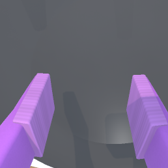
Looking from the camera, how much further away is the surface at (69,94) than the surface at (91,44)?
2.4 cm
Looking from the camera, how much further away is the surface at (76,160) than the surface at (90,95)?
3.9 cm
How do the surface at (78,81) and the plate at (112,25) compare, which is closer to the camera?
The plate at (112,25)
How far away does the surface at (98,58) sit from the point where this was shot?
10.6 cm
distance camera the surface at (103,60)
10.7 cm
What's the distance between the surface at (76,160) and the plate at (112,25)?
14.0 cm
